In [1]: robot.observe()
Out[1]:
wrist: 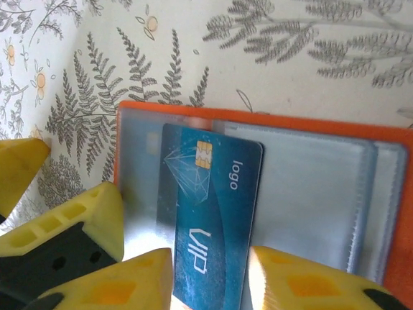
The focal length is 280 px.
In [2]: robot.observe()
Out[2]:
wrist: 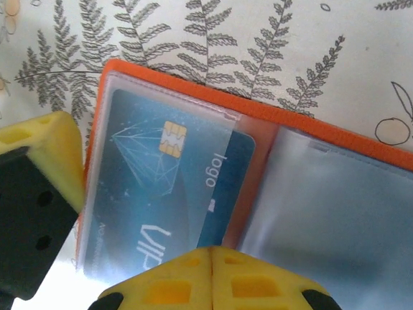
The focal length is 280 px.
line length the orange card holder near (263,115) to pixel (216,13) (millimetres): 39
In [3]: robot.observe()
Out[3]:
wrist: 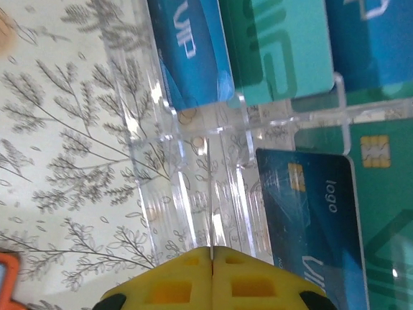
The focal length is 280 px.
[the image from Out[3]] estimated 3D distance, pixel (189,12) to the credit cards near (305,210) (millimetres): 92
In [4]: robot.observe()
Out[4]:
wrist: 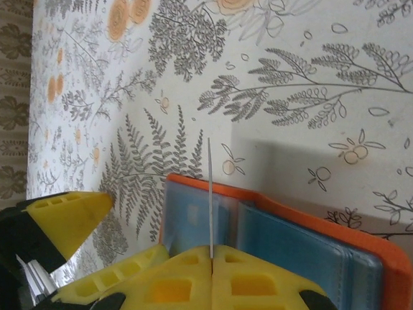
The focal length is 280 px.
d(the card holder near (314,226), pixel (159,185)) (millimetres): 120
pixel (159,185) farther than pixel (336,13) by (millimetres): 90
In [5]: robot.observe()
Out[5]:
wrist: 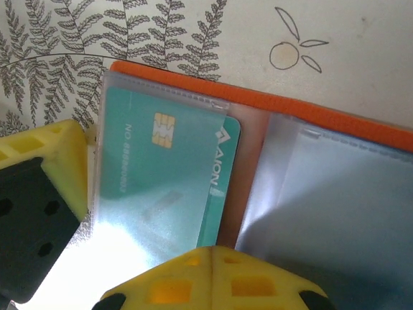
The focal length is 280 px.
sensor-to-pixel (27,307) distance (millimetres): 196
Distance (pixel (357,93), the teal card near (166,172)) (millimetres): 67
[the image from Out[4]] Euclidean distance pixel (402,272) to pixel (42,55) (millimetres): 532
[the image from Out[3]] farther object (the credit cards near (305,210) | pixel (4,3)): pixel (4,3)
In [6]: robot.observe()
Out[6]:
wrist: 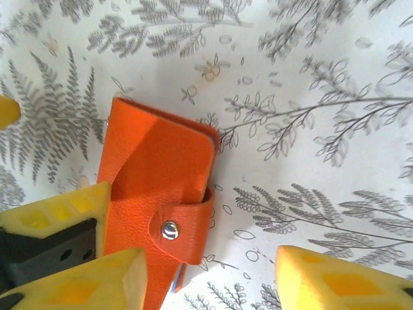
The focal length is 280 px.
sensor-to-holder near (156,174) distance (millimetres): 145
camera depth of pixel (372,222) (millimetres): 115
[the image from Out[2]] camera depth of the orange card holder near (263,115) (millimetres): 93
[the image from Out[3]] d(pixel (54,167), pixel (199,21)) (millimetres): 121
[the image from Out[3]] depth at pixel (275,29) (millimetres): 97
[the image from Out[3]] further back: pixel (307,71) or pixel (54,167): pixel (54,167)
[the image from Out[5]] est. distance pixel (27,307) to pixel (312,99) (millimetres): 231
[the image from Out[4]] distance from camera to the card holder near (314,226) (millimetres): 105
